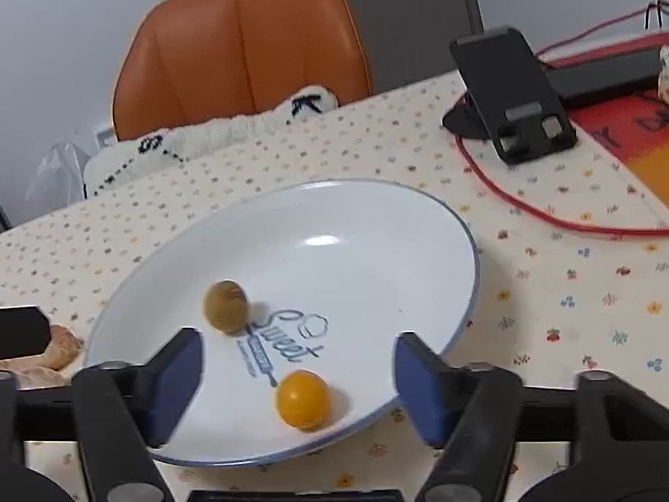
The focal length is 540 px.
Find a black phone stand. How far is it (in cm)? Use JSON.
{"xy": [516, 96], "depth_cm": 37.9}
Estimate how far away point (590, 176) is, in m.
0.32
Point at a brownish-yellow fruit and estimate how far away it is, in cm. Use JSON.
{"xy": [226, 304], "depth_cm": 28.8}
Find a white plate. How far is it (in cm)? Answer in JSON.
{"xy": [353, 234], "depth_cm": 32.1}
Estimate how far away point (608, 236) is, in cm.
26.7
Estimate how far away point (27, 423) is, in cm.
7.9
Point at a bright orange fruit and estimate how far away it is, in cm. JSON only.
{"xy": [302, 399], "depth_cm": 21.8}
